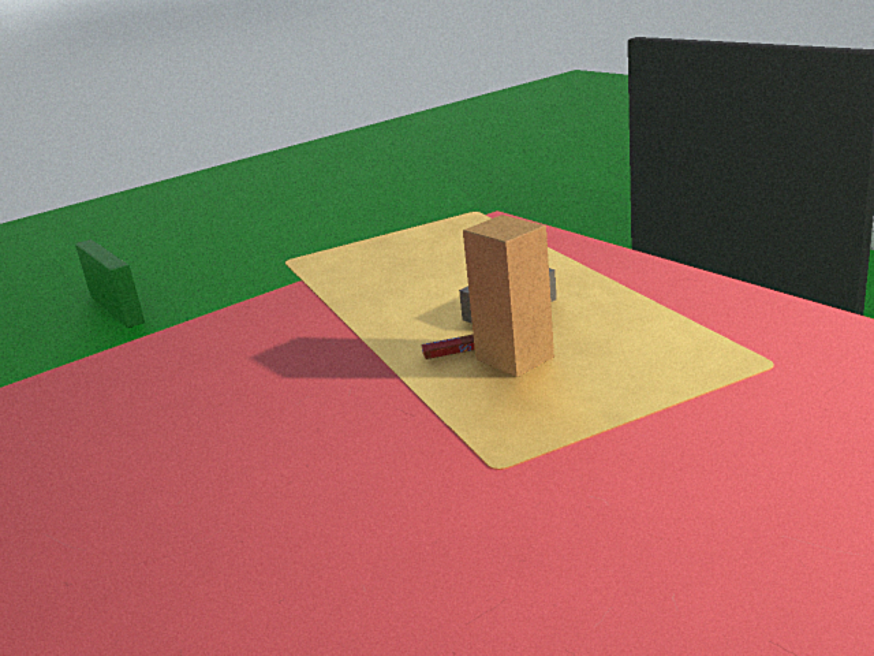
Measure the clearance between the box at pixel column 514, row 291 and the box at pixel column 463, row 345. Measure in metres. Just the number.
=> 0.011
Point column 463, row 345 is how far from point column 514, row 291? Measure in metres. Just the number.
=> 0.101
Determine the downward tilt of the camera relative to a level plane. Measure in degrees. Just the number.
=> 25
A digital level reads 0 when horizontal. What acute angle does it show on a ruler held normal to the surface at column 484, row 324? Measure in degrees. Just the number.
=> 0
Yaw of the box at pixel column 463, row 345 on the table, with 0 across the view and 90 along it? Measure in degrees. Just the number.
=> 12
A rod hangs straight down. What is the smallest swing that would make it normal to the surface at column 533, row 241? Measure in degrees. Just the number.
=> 90
